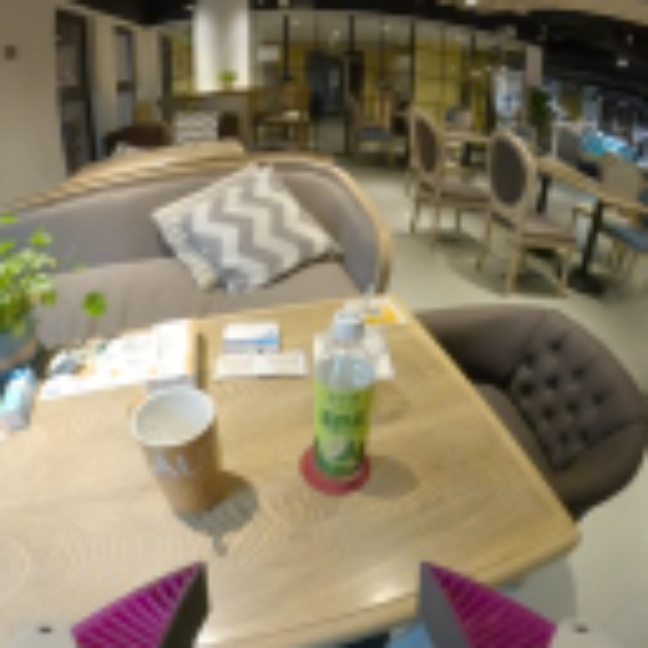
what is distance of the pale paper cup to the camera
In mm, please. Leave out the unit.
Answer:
402
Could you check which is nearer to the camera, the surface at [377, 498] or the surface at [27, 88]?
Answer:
surface at [377, 498]
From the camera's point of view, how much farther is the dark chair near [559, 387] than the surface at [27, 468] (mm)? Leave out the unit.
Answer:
429
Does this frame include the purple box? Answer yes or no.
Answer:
no
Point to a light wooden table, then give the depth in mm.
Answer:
[53, 523], 433 mm
